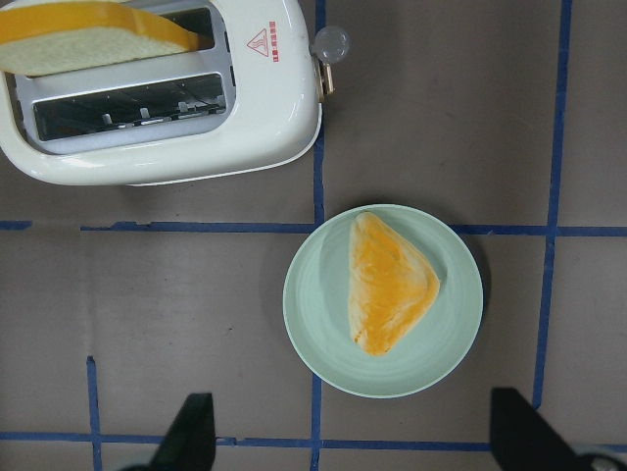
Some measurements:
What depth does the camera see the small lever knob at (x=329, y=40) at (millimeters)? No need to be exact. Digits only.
303
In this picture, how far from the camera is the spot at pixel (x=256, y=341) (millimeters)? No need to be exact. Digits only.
483
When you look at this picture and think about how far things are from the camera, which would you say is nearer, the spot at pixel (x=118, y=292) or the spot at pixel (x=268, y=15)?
spot at pixel (x=268, y=15)
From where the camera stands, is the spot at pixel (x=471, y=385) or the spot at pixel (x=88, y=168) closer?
spot at pixel (x=88, y=168)
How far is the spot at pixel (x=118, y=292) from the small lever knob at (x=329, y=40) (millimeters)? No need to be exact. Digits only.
341
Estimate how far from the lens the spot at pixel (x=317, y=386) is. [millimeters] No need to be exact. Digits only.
488
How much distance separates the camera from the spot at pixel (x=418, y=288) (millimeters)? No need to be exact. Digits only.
425
